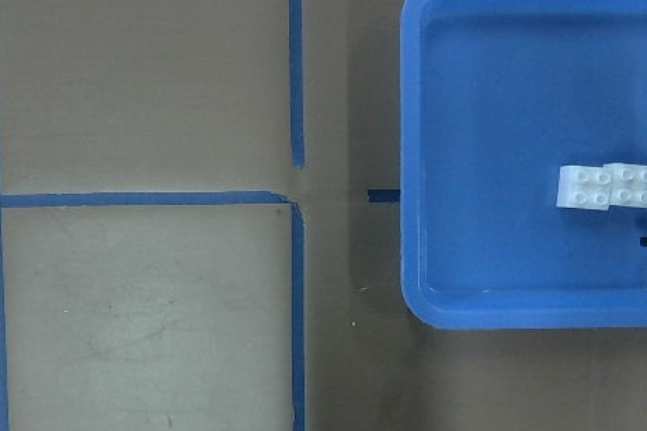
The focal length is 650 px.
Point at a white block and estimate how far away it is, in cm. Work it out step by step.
Location: (583, 188)
Edge pixels: (582, 209), (586, 167)
Size in the image = √((586 - 582)² + (209 - 167)²) = 42 px
Actual size ≈ 3.2 cm
Depth = focal length · actual size / size in the image = 650 · 3.2 / 42 = 49.5 cm
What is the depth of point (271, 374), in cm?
52.3
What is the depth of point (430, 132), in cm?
50.9
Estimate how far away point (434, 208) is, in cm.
51.3
